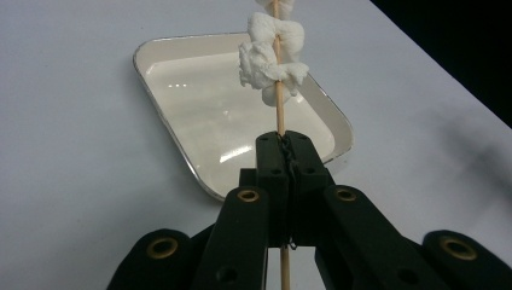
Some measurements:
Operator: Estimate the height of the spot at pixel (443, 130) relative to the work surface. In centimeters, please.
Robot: 0.0 cm
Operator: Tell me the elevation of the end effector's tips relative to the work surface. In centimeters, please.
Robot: 7.3 cm
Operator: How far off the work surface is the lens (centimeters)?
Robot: 16.1 cm
